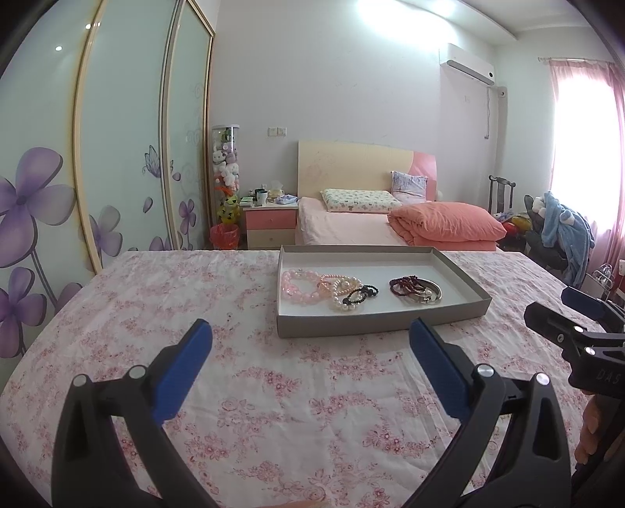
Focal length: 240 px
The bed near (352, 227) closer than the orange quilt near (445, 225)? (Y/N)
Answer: N
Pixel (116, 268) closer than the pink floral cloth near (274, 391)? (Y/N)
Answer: N
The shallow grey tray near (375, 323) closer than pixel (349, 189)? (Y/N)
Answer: Y
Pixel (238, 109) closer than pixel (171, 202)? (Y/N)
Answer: N
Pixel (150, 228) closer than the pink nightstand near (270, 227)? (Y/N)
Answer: Y
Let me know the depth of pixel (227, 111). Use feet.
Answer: 6 ft
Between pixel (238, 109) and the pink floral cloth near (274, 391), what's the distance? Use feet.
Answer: 8 ft
